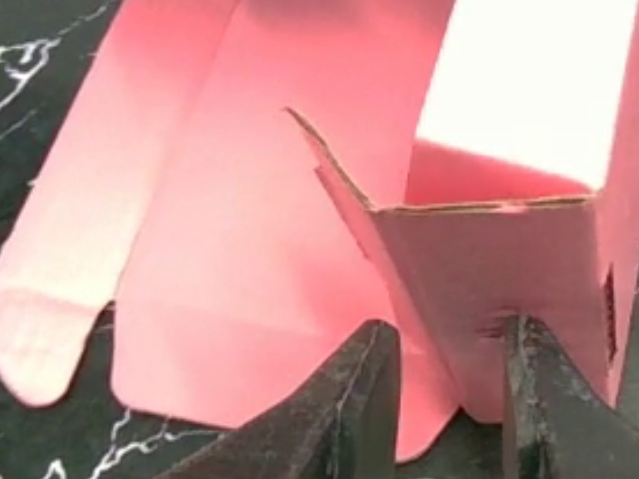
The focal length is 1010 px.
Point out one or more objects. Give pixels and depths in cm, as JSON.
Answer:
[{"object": "box", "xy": [559, 24], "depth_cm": 12.9}]

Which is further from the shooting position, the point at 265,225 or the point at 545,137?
the point at 265,225

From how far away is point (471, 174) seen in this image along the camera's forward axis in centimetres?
12.6

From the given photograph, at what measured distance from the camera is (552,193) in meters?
0.123

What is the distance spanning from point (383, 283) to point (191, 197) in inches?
1.85

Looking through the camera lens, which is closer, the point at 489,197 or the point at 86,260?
the point at 489,197

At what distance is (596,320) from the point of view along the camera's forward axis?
14.1 cm

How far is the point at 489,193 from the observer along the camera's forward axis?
126 millimetres

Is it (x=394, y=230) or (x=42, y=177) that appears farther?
(x=42, y=177)

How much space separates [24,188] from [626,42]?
0.151 metres

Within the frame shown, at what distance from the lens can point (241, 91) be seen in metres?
0.234

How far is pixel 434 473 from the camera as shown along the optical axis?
18.5 centimetres

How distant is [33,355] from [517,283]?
0.116 metres

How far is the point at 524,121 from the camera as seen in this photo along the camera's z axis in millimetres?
124

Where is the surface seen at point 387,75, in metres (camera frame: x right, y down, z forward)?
(0.016, -0.037, 0.229)

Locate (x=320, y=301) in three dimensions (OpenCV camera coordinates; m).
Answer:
(0.001, 0.012, 0.205)

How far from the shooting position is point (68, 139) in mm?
227

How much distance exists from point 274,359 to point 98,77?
0.078 meters
